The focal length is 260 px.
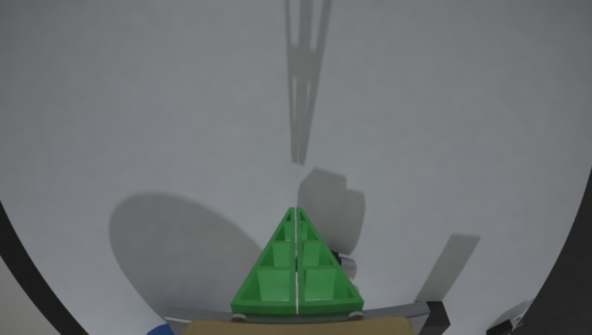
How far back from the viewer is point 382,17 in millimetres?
107

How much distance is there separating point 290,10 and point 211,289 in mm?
207

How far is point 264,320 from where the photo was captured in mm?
70

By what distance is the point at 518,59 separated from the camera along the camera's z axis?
0.103 metres

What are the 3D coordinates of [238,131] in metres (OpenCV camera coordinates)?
(-0.031, -0.019, 0.137)

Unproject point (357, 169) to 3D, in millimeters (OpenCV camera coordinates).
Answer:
(34, 1, 140)

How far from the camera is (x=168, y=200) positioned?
0.528 ft

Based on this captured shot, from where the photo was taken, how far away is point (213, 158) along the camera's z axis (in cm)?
14.5

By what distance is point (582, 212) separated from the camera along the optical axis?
0.803 meters

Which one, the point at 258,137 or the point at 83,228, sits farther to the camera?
the point at 83,228

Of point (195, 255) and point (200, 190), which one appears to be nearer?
point (200, 190)

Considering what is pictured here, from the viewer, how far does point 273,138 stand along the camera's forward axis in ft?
0.450

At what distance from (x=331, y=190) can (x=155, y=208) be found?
0.400 ft

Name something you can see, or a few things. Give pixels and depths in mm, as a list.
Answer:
- plug (505,327): 187 mm
- block (435,319): 161 mm

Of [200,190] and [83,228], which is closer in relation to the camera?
[200,190]

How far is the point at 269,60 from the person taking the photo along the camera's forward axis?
12.1cm

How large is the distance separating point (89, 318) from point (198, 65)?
44.9 centimetres

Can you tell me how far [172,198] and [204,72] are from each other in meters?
0.085
